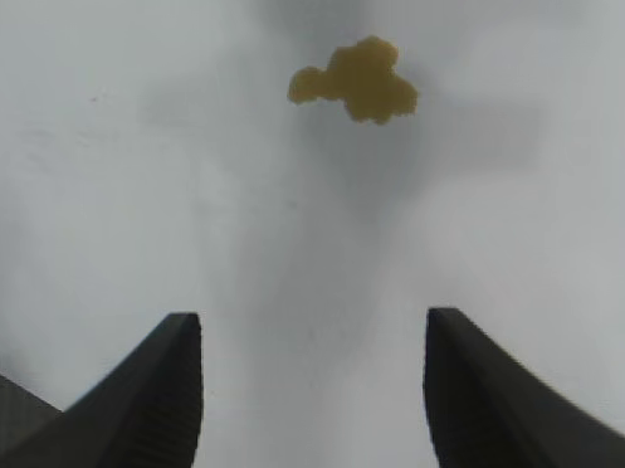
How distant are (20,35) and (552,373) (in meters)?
0.352

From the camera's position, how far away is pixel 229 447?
354mm

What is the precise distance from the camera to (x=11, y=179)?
1.333 feet

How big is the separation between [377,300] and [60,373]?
21.4 cm

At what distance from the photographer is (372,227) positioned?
0.307 meters

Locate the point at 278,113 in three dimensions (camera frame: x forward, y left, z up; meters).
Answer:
(0.322, 0.017, 0.061)

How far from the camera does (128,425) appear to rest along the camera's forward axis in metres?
0.082

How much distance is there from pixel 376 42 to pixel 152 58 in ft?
0.429

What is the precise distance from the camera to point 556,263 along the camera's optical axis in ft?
0.902

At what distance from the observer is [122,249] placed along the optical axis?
1.225ft

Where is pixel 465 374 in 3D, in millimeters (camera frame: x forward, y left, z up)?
(98, -23, -21)

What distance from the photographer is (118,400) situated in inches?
3.45

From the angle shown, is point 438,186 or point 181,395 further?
point 438,186

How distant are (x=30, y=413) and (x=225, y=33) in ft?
0.882

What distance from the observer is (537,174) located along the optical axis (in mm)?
274

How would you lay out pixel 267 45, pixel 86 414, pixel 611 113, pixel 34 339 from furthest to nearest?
pixel 34 339 > pixel 267 45 > pixel 611 113 > pixel 86 414

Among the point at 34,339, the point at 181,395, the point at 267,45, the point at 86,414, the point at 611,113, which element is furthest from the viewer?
the point at 34,339

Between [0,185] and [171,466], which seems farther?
[0,185]

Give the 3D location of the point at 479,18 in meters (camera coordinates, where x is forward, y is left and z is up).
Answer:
(0.276, -0.072, 0.093)

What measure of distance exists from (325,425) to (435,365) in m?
0.227

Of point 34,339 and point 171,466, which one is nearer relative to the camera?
point 171,466

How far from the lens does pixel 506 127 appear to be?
0.277 m
